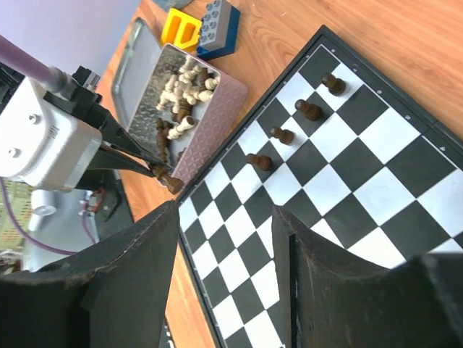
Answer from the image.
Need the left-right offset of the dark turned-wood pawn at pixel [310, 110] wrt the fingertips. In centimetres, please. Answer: right: 7.8 cm
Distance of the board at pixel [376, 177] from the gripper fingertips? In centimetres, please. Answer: ~16.8 cm
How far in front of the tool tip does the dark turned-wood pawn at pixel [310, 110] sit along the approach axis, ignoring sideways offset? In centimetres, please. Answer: ~15.8 cm
